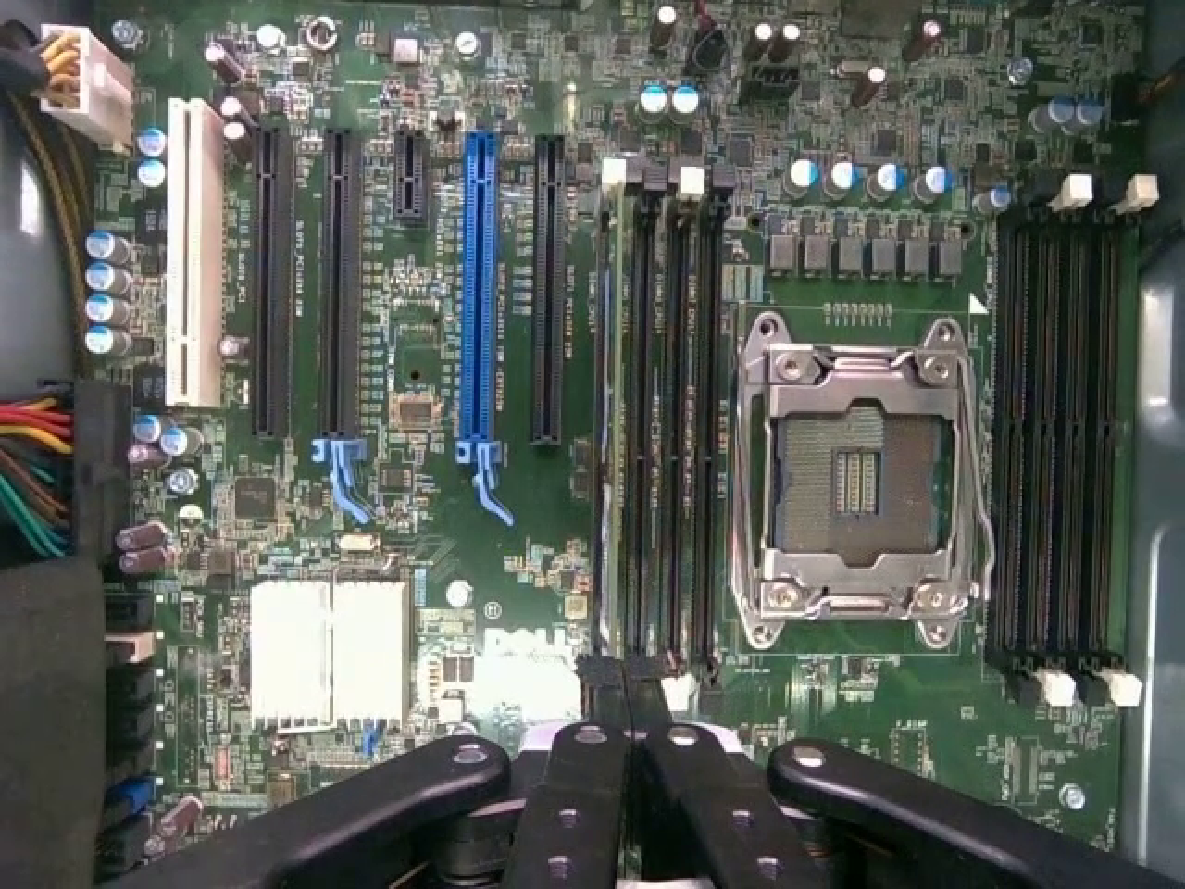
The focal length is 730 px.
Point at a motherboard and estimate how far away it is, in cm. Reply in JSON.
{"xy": [689, 338], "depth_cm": 22.1}
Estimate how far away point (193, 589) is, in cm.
21.8
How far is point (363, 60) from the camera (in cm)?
21.7
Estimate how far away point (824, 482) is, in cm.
22.2
